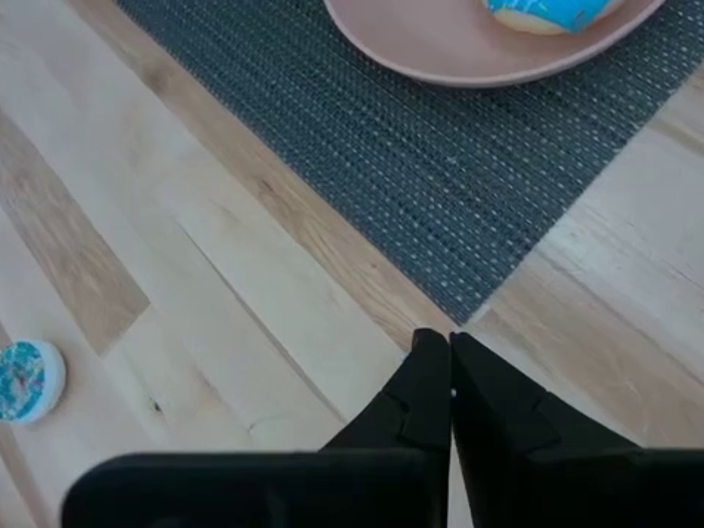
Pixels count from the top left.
**How far off is the spot at pixel column 157, row 292 from whoever took this picture? Give it in m. No need to be exact.**
0.29 m

**What's the depth of the spot at pixel column 416, row 307 in this frame? Give it in m. No need to be exact.**
0.23 m

**How far away from the viewer does the spot at pixel column 415, row 341 sit? Give it in m. No need to be exact.**
0.23 m

